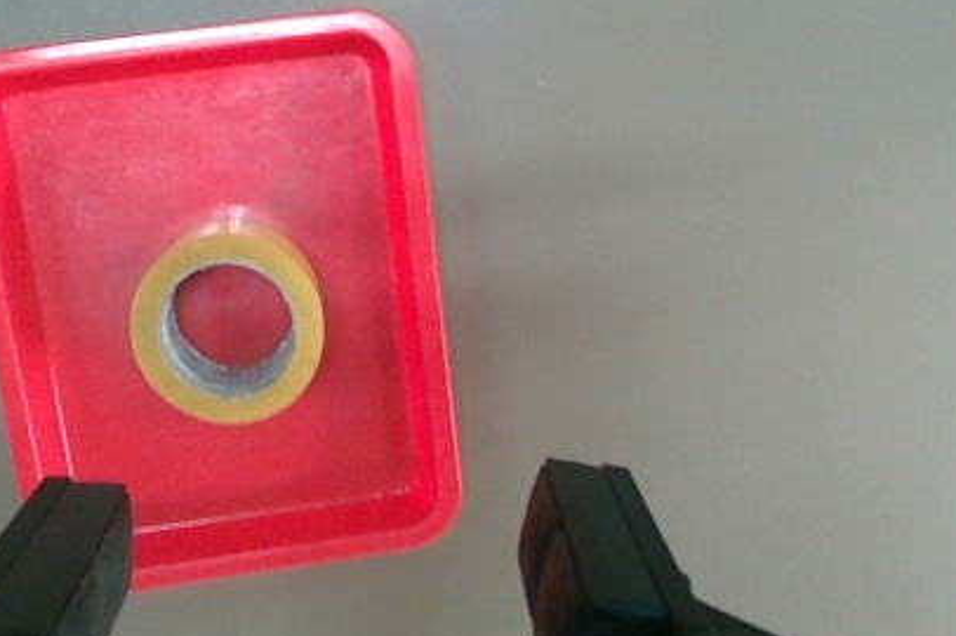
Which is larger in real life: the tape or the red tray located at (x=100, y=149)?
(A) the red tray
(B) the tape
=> A
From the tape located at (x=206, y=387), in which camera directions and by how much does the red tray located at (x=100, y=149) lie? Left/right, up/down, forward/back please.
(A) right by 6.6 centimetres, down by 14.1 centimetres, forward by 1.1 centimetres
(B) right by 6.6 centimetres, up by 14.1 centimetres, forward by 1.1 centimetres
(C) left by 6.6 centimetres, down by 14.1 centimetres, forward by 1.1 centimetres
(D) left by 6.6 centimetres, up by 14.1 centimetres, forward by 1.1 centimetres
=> D
